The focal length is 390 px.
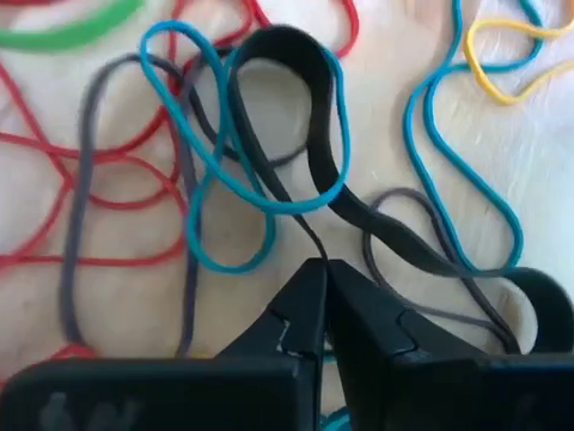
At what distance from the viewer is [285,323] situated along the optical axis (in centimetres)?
6.9

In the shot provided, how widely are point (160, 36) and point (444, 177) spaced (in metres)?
0.106

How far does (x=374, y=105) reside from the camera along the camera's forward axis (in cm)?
13.6

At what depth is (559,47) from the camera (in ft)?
0.539

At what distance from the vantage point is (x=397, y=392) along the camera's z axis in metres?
0.059

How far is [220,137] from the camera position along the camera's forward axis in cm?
11.8

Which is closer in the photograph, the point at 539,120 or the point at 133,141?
the point at 133,141

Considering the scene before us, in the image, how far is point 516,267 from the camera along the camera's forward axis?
13.7 centimetres

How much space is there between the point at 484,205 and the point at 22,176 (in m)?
0.148

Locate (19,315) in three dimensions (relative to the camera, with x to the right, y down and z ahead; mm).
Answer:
(-68, 25, 100)

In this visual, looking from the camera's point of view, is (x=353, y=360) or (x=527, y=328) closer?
(x=353, y=360)

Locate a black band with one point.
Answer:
(315, 122)

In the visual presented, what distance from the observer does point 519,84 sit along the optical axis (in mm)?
155

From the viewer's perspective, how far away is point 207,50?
0.389 ft

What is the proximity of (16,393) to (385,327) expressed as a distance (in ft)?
0.175

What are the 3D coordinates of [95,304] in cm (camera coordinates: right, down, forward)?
(-5.1, 2.4, 10.4)

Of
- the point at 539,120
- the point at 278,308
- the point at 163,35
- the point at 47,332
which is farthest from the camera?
the point at 539,120

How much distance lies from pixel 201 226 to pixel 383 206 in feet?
0.196
